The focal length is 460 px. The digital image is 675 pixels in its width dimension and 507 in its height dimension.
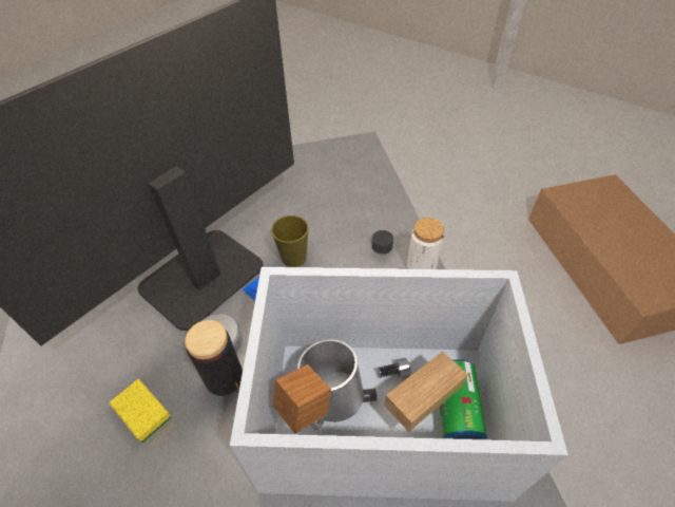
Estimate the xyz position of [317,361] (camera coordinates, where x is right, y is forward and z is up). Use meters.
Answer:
(-0.032, 0.751, -0.177)

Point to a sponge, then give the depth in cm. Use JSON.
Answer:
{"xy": [139, 410], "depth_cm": 75.3}

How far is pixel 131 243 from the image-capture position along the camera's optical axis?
2.511 feet

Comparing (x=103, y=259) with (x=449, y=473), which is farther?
(x=103, y=259)

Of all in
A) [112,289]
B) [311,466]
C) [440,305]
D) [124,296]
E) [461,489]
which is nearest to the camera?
[311,466]

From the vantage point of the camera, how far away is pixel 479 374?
31.70 inches

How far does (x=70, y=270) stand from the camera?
70.0 cm

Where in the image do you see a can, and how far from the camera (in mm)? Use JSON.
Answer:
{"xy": [464, 409], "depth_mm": 699}

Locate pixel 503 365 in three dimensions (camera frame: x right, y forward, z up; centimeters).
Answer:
(25.0, 69.0, -16.9)

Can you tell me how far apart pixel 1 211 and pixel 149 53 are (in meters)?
0.281

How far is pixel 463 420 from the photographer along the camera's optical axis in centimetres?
68.8

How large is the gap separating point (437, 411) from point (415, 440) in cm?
25.8

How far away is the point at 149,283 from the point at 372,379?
1.621 ft

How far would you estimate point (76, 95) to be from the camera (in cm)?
58.2

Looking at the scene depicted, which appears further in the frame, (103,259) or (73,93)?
(103,259)

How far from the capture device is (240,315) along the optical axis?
89.8 centimetres

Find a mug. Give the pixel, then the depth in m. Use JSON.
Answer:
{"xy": [334, 373], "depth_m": 0.782}

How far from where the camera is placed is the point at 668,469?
1.526 meters

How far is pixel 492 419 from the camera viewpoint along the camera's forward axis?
2.441ft

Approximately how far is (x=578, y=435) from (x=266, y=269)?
4.760 ft

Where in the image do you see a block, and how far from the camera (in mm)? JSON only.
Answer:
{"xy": [425, 391], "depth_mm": 679}
